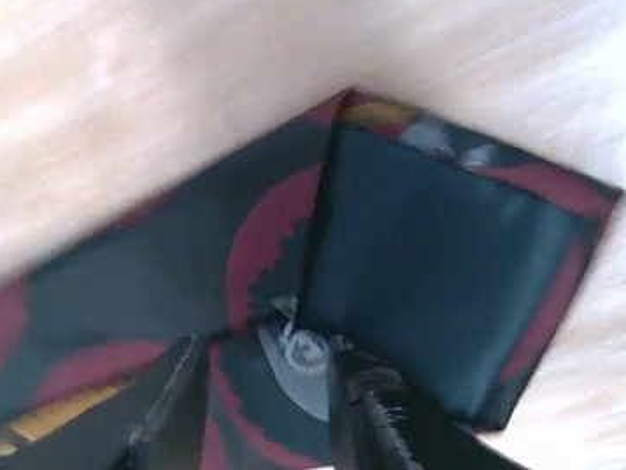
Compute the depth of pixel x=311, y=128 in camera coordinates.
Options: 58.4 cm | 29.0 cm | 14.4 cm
14.4 cm
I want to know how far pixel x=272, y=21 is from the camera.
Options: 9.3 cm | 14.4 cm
14.4 cm
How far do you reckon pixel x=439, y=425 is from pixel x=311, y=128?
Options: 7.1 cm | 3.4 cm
7.1 cm
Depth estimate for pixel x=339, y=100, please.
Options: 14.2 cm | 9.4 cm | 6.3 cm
14.2 cm
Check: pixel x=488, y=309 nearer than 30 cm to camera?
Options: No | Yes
Yes
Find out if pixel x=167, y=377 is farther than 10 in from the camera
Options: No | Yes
No
